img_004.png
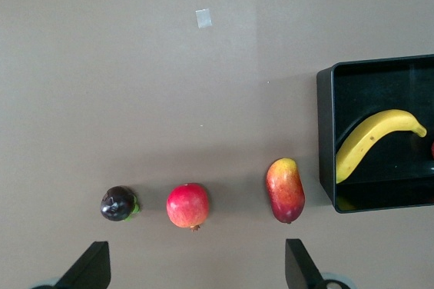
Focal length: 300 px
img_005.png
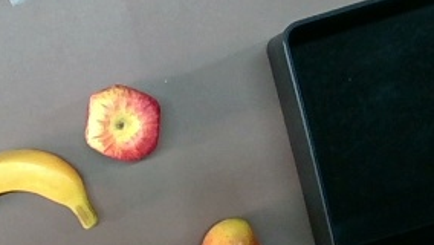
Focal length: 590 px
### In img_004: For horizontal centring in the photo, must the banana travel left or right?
Left

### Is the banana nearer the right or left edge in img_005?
Left

